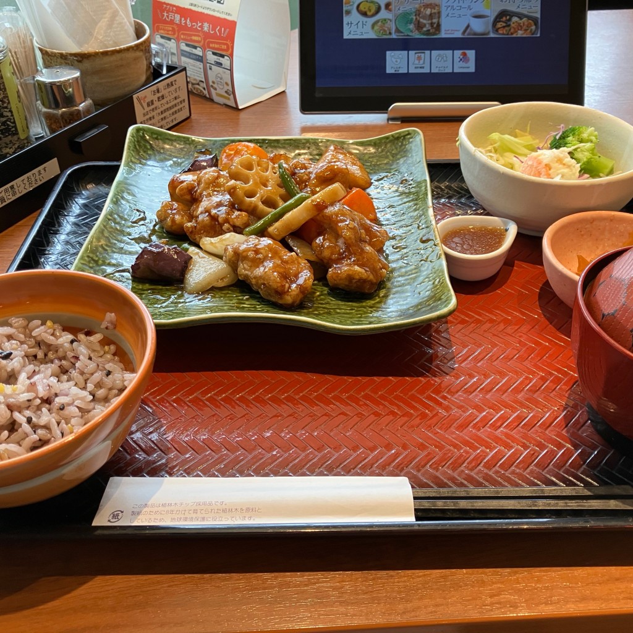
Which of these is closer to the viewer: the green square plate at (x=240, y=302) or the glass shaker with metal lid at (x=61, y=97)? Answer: the green square plate
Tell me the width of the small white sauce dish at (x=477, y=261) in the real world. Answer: 5.2 centimetres
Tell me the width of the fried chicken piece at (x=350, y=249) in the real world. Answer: 4.4 centimetres
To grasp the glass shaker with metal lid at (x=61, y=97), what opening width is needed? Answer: 4.6 centimetres
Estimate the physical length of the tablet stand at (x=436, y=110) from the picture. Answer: 9.8 centimetres
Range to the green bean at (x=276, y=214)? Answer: 59.9 centimetres
